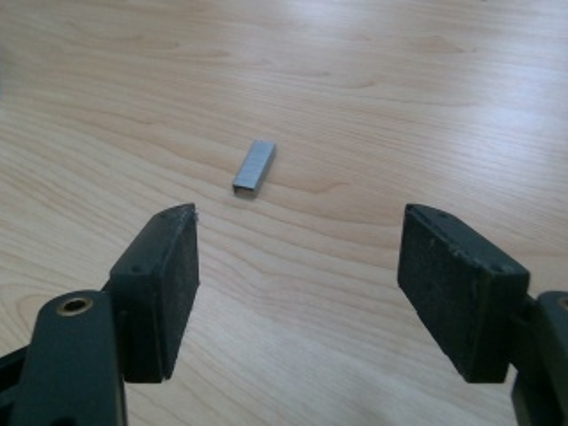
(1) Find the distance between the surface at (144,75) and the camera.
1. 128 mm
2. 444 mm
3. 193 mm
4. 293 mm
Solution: 4. 293 mm
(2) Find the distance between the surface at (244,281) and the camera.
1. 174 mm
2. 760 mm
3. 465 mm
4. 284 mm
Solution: 1. 174 mm
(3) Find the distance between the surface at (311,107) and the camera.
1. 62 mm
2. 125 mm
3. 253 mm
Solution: 3. 253 mm
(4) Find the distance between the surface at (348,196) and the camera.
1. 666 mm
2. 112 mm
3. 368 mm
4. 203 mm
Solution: 4. 203 mm
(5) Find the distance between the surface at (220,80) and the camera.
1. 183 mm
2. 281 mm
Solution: 2. 281 mm
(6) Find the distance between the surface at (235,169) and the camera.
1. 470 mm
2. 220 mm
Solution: 2. 220 mm
